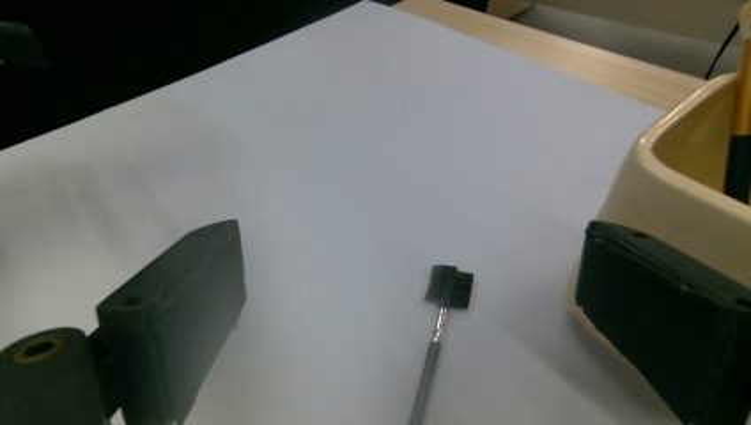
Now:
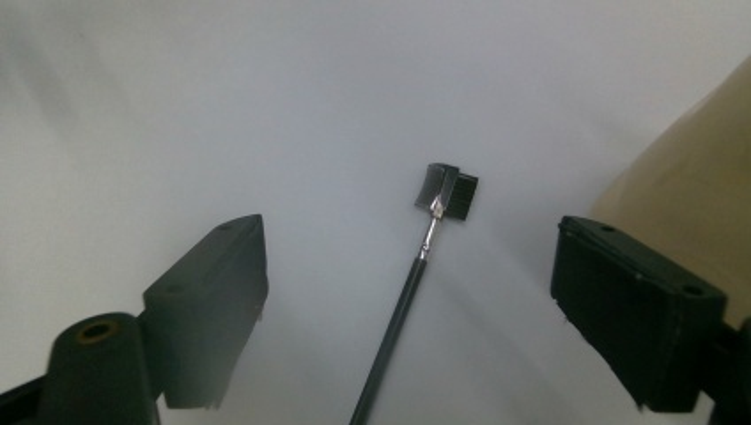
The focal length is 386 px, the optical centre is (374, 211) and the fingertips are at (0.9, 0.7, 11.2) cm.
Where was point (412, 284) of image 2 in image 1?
[430, 363]
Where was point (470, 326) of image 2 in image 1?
[486, 398]
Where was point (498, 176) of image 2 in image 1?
[488, 271]
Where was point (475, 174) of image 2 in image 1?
[470, 271]
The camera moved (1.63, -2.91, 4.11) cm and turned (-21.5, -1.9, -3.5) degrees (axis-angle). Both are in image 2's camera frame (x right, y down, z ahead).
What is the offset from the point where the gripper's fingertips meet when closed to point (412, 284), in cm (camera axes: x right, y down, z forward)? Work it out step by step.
In image 1: (430, 363)
Lens distortion: small
Without the rotation = (430, 363) rotated by (21.5, 1.9, 3.5) degrees = (434, 215)
Parallax in y = 215 - 284 = -69 px
Pixels from centre = 215 - 211 = 4 px
Depth = (focal length * move down - pixels from centre * move ahead) / parallax = (386 * (-2.91) - 4 * 4.11) / (-69) = (-1123.26 - 16.44) / (-69) = -1139.7 / (-69) = 16.5 cm
Right of the camera = (x - centre x) * depth / focal length = (412 - 374) * 16.5 / 386 = 1.6 cm
Down from the camera = (y - centre y) * depth / focal length = (284 - 211) * 16.5 / 386 = 3.1 cm
Offset = (right, down, depth) - fingertips = (1.6, 3.1, 16.5) - (0.9, 0.7, 11.2) = (0.7, 2.4, 5.3) cm
Between the fingers? no
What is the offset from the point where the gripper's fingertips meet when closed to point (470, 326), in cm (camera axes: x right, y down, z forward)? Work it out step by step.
In image 1: (486, 398)
Lens distortion: small
Without the rotation = (486, 398) rotated by (21.5, 1.9, 3.5) degrees = (482, 247)
Parallax in y = 247 - 326 = -79 px
Pixels from centre = 247 - 211 = 36 px
Depth = (focal length * move down - pixels from centre * move ahead) / parallax = (386 * (-2.91) - 36 * 4.11) / (-79) = (-1123.26 - 147.96) / (-79) = -1271.22 / (-79) = 16.1 cm
Right of the camera = (x - centre x) * depth / focal length = (470 - 374) * 16.1 / 386 = 4.0 cm
Down from the camera = (y - centre y) * depth / focal length = (326 - 211) * 16.1 / 386 = 4.8 cm
Offset = (right, down, depth) - fingertips = (4.0, 4.8, 16.1) - (0.9, 0.7, 11.2) = (3.1, 4.1, 4.9) cm
Between the fingers? no
